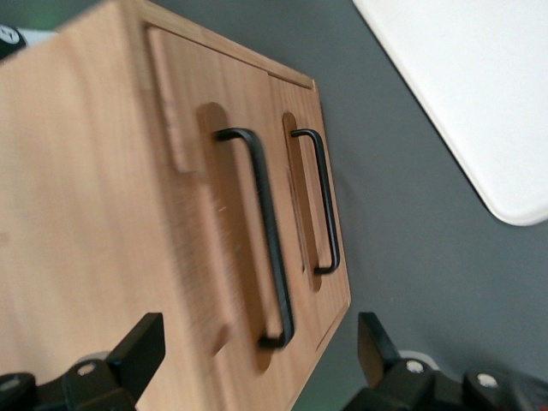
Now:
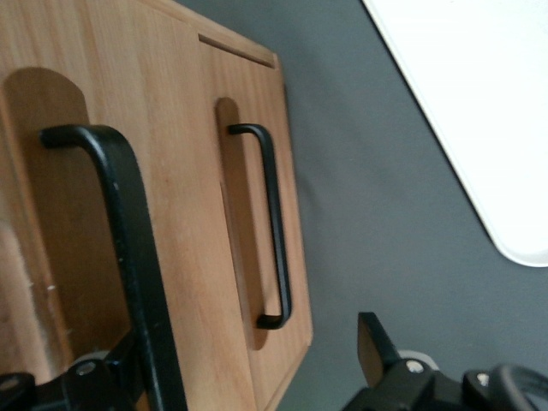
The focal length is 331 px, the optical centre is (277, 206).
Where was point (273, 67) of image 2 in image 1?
[312, 89]
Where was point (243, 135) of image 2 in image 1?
[299, 138]
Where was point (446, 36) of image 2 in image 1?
[441, 59]
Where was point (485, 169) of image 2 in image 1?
[478, 155]
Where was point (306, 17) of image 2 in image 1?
[335, 51]
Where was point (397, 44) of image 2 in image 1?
[405, 67]
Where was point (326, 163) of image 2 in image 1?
[355, 159]
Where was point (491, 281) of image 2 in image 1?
[490, 242]
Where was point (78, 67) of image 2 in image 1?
[225, 102]
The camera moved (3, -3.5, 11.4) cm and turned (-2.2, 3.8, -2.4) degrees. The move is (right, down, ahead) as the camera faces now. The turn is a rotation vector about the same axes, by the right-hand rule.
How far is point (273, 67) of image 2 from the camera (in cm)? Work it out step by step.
In image 1: (312, 89)
Lens distortion: small
Corrected for the turn = (312, 89) rotated by (2.2, -3.8, 2.4) degrees = (295, 76)
Shift in x = 295 − 273 = 22 px
Pixels from centre = 295 − 277 = 18 px
Depth = (focal length × move right − pixels from centre × move ahead) ÷ shift = (331 × 3 − 18 × 11.4) ÷ 22 = (993 − 205.2) ÷ 22 = 787.8 ÷ 22 = 35.8 cm
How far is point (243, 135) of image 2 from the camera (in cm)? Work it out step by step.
In image 1: (299, 138)
Lens distortion: small
Corrected for the turn = (299, 138) rotated by (2.2, -3.8, 2.4) degrees = (280, 125)
Shift in x = 280 − 243 = 37 px
Pixels from centre = 280 − 277 = 3 px
Depth = (focal length × move right − pixels from centre × move ahead) ÷ shift = (331 × 3 − 3 × 11.4) ÷ 37 = (993 − 34.2) ÷ 37 = 958.8 ÷ 37 = 25.9 cm
